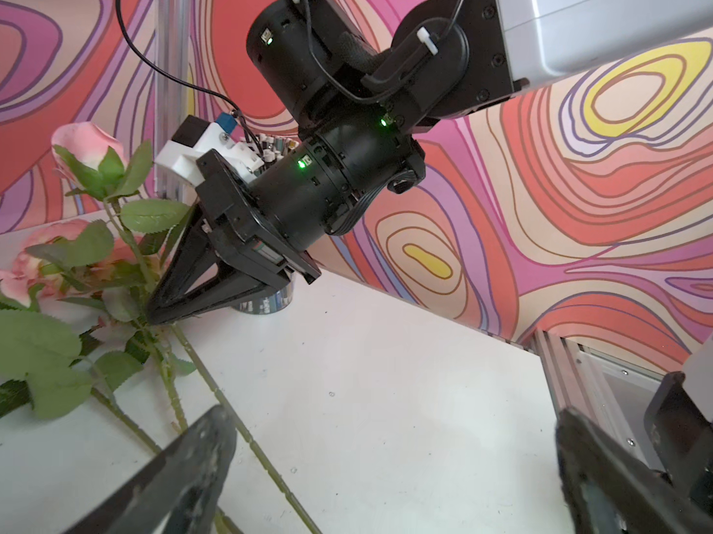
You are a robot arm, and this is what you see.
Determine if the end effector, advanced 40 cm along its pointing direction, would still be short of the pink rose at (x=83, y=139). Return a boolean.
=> False
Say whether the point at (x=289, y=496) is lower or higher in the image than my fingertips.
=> Lower.
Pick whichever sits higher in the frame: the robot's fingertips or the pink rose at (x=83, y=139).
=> The pink rose at (x=83, y=139).
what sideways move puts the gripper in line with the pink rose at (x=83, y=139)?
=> Left: 23.9 cm.
